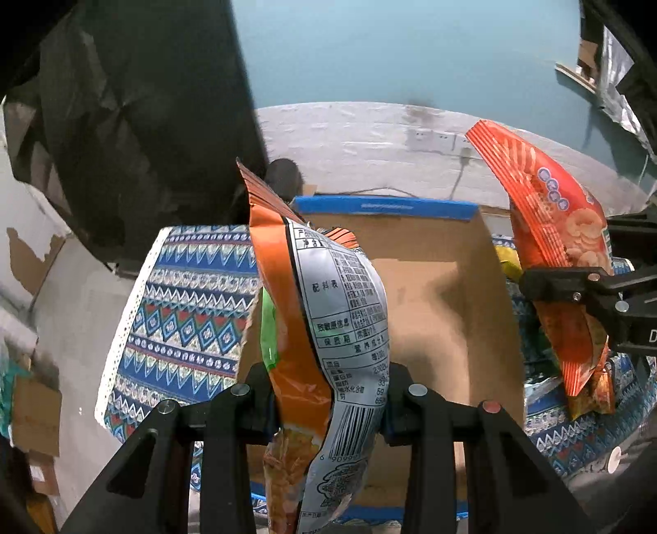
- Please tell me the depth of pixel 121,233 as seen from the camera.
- roughly 52.4 cm
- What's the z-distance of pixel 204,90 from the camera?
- roughly 43.5 cm
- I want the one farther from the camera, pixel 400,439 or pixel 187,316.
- pixel 187,316
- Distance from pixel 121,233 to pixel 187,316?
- roughly 43.9 cm
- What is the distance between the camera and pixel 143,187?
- roughly 40.1 cm
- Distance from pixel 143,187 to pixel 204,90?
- roughly 28.0 cm
